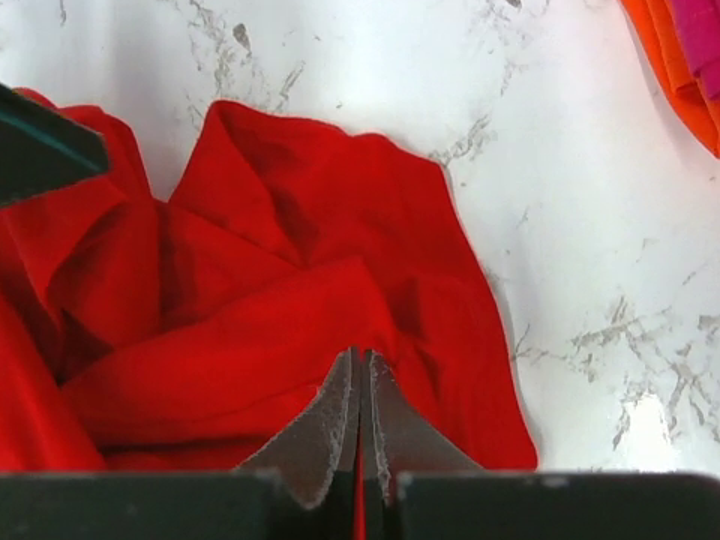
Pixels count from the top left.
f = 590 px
From where this photo was taken, how far away is the spot at pixel (18, 419)? Tell me briefly. Maybe 19.6 cm.
How far into the scene is the spot at pixel (53, 282), counting from the camera? Tell me briefly. About 22.0 cm.
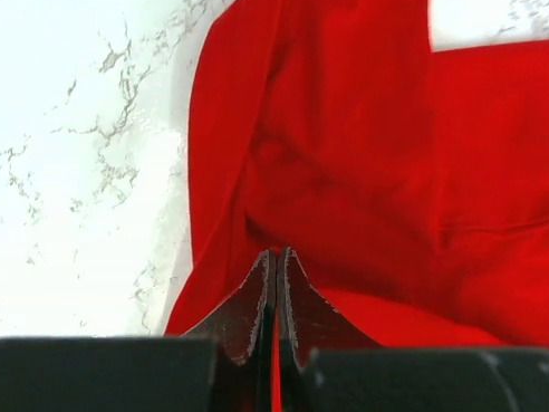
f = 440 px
From where this photo was taken, how far away is the spot at pixel (152, 201)? Tell me briefly. Maybe 21.2 cm.
How far into the scene is the spot at pixel (279, 30), counting from the camera? Tell me briefly. About 19.3 cm.
